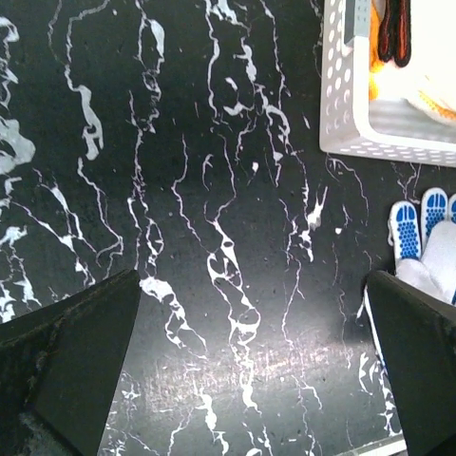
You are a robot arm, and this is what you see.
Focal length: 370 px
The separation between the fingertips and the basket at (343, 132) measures 16.1 centimeters.
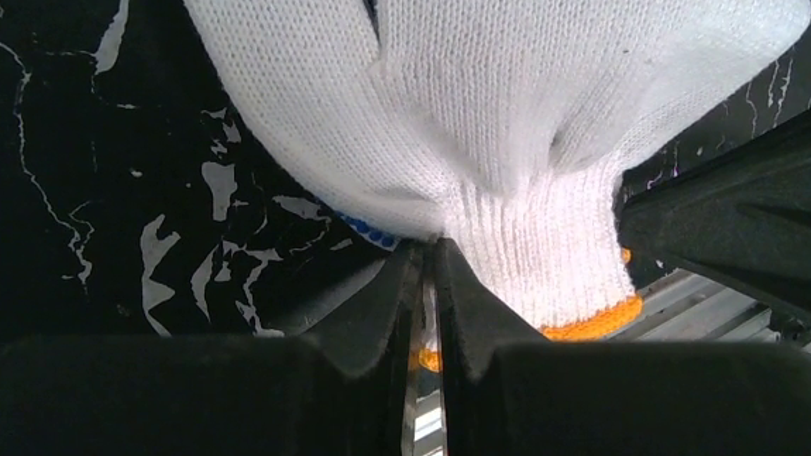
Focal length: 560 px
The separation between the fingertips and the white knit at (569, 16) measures 6.9 centimeters.
